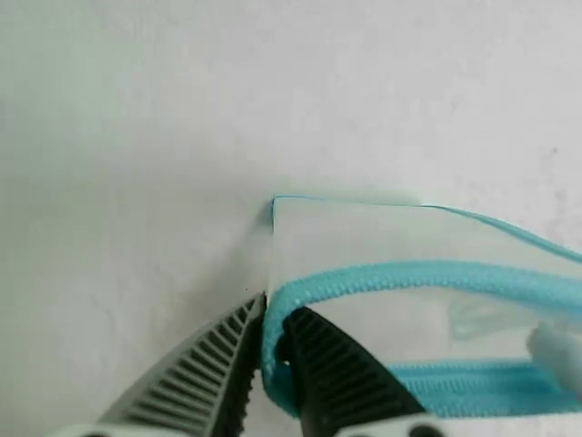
The spot at (151, 64) is how far from the camera? Give it in centimeters.
Roughly 26.4 cm
What's the distance to the white tabletop seen at (137, 137) from the camera position? Give it in centimeters.
Roughly 26.7 cm
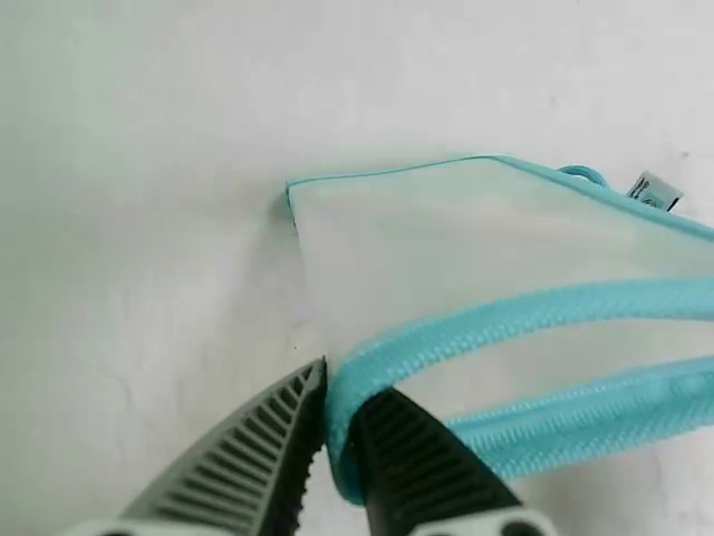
The spot at (254, 96) is how far from the camera? Give it in centimeters.
Roughly 26.2 cm
What's the distance to the spot at (223, 333) from the camera position? Give it in centimeters.
Roughly 27.1 cm
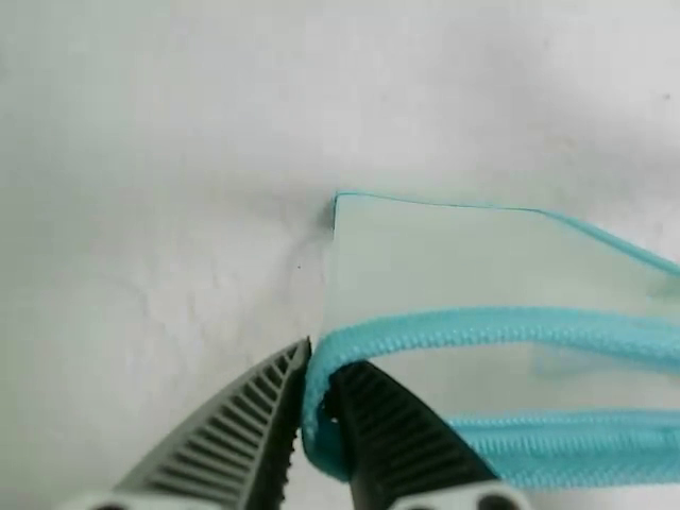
The spot at (406, 166) is how far from the camera? Give it in centimeters.
Roughly 26.4 cm
What's the distance to the spot at (252, 262) from the camera position? Give it in centimeters.
Roughly 26.8 cm
